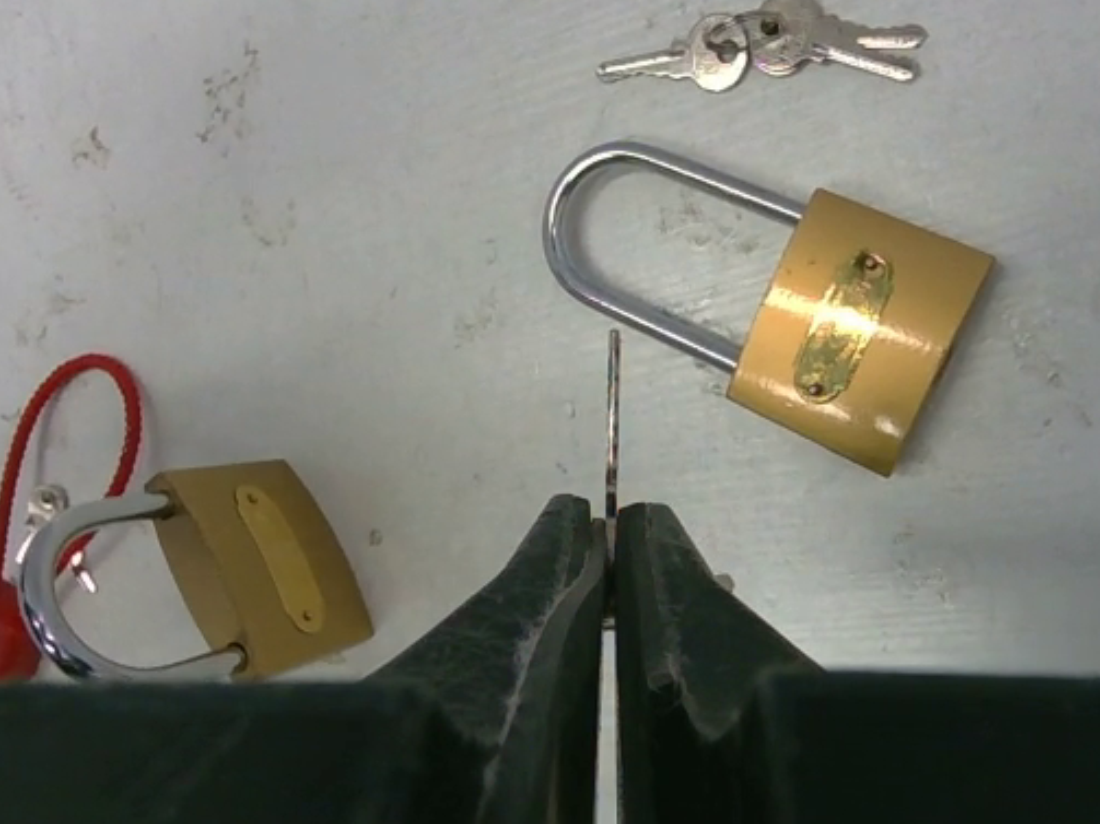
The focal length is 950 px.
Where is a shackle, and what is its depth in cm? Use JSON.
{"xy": [624, 307], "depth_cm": 25.5}
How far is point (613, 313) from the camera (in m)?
0.256
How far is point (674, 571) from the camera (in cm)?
10.7
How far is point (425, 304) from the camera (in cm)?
29.1
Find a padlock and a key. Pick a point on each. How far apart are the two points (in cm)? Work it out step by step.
Padlock: pixel (869, 300), depth ≈ 22.2 cm
Key: pixel (810, 38), depth ≈ 23.9 cm
Gap in the image plane ≈ 6.9 cm
Depth gap = 23.9 - 22.2 = 1.7 cm
Total distance = √(gap in the image plane² + depth gap²) = √(6.9² + 1.7²) = 7.1 cm
